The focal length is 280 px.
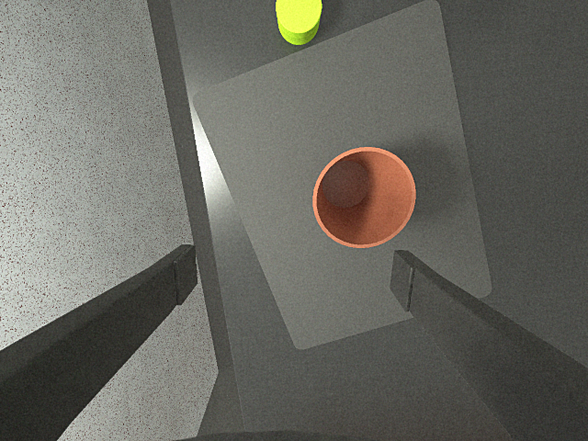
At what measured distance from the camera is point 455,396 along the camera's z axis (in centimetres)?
39.8

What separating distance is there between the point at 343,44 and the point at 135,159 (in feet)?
2.341

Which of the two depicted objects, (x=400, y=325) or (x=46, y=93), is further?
(x=46, y=93)

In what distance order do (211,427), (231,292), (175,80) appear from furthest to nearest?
(211,427), (175,80), (231,292)

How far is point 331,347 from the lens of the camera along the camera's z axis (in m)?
0.377

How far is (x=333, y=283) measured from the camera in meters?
0.348

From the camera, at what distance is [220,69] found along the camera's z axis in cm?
28.7

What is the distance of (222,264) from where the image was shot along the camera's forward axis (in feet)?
1.134

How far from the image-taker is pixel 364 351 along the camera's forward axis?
0.378 m

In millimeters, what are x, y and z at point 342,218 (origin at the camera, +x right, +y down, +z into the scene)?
(50, -2, 287)

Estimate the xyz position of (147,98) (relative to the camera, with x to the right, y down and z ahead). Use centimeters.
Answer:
(-46.3, -38.5, 87.9)

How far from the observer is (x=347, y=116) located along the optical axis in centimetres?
29.5

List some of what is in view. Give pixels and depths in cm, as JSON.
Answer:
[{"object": "cylinder", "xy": [299, 19], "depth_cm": 24.7}, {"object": "cup", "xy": [364, 197], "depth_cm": 31.4}]

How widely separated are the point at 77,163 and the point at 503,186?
744mm

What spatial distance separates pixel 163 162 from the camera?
954 millimetres

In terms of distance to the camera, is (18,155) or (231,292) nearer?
(231,292)

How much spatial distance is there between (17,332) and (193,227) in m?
0.715

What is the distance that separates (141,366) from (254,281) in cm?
60.9
